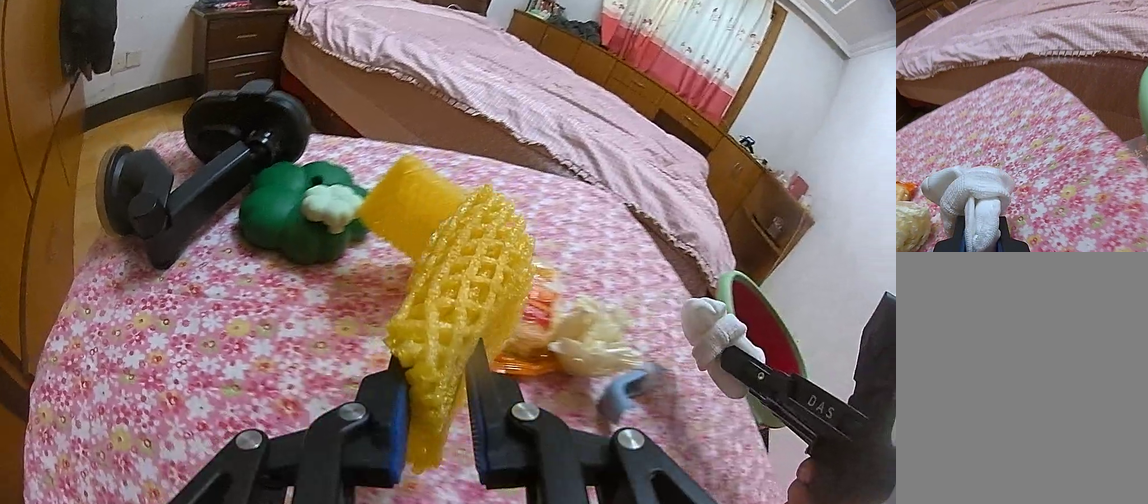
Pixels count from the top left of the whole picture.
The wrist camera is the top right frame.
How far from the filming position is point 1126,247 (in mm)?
120

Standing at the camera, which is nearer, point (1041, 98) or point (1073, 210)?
point (1073, 210)

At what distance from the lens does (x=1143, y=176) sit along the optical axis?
6.22 inches

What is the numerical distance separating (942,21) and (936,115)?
6.069 feet

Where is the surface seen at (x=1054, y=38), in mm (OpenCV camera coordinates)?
(120, -305, 713)

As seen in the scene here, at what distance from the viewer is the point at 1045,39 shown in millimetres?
735

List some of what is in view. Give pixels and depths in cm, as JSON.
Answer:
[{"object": "crumpled cream wrapper", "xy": [898, 230], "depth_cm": 14.4}, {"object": "white knotted cloth wad", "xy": [974, 196], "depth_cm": 11.0}, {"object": "counter", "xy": [1059, 171], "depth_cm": 18.9}]

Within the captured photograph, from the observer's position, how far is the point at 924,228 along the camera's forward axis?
0.158 m

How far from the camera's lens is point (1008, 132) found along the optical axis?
0.832ft

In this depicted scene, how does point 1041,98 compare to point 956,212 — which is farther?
point 1041,98

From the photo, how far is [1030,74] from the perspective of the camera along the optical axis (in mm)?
357

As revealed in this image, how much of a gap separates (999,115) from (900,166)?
157 millimetres

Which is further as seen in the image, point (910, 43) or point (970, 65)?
point (910, 43)

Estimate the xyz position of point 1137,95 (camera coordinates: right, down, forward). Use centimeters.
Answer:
(33.8, -10.1, 57.7)

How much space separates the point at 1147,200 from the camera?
0.140 m

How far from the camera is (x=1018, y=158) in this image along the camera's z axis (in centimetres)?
21.7

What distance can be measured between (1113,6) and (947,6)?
74.29 inches

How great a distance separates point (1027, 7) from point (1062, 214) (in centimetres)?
146.2
